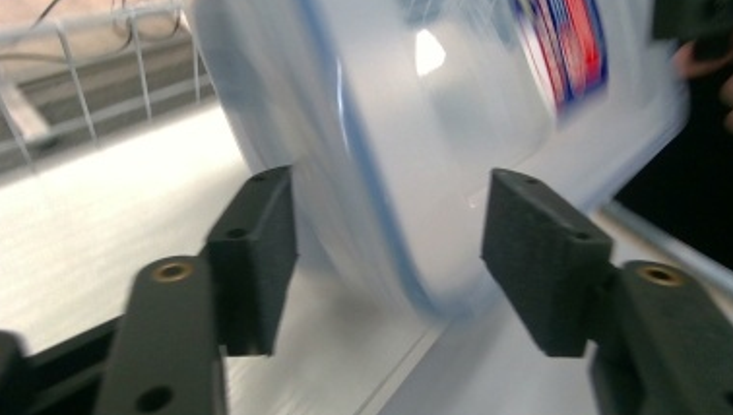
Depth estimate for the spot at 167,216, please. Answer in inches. Its depth is about 15.5 inches.
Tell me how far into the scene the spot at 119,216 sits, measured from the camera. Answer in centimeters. Somewhere near 38.1 centimeters.
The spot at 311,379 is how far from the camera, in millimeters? It's roughly 315 millimeters from the lens.
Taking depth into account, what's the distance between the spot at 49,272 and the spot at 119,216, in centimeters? I get 7.3 centimeters.
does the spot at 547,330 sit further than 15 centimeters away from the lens no
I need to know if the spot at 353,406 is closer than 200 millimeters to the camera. no
